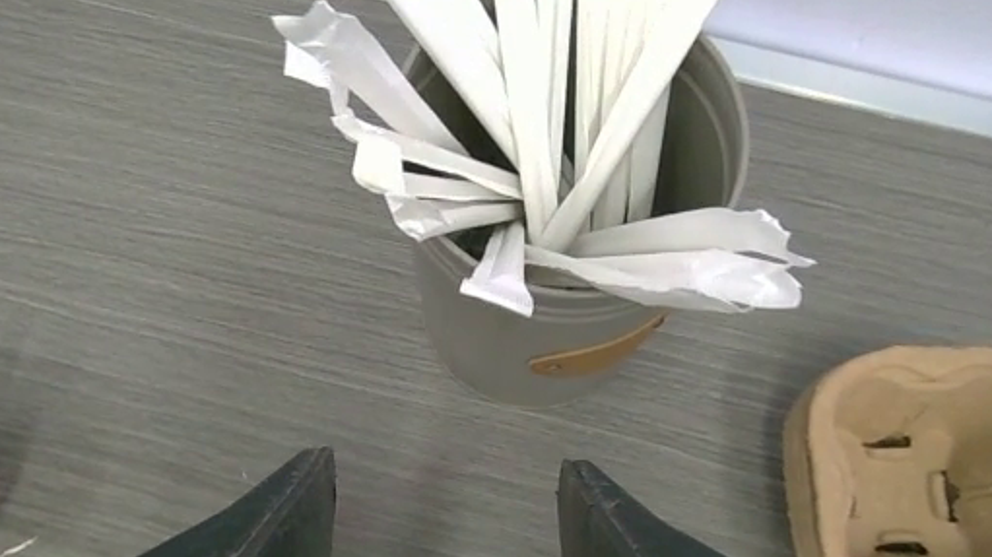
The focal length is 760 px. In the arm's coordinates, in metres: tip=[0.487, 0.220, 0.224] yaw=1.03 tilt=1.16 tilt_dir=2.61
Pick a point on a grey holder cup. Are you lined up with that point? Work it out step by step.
Grey holder cup: pixel (534, 361)
Going straight down, the gripper lands at: (466, 555)
Error right in the picture: about 0.027 m
Error up in the picture: about 0.060 m
Picture right, in the arm's axes = (cos(yaw), sin(yaw)) = (cos(1.03), sin(1.03)) = (0.515, 0.857)
Picture up, in the arm's axes = (-sin(yaw), cos(yaw)) = (-0.857, 0.515)
Move = error right * picture right + error up * picture up = 0.027 * (0.515, 0.857) + 0.060 * (-0.857, 0.515) = (-0.038, 0.054) m
New position = tip + move = (0.487, 0.220) + (-0.038, 0.054) = (0.449, 0.274) m
Length of the move = sqrt((-0.038)^2 + 0.054^2) = 0.066 m
Lined up (within 0.02 m)? 0.066 >= 0.02, so no
